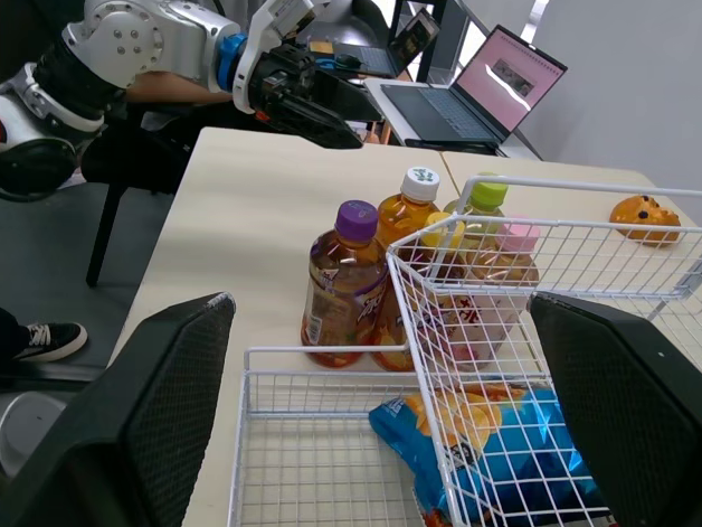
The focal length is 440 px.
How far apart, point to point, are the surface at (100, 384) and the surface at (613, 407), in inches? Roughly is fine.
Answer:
3in.
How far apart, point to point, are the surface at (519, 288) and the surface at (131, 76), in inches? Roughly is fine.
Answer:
13in.
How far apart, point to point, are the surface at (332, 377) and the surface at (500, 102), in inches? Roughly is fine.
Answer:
36in.
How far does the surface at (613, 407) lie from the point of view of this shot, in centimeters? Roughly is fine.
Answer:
7cm.
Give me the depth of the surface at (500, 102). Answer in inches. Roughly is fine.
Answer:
41in.
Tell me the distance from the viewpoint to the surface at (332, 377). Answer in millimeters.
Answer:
372mm.
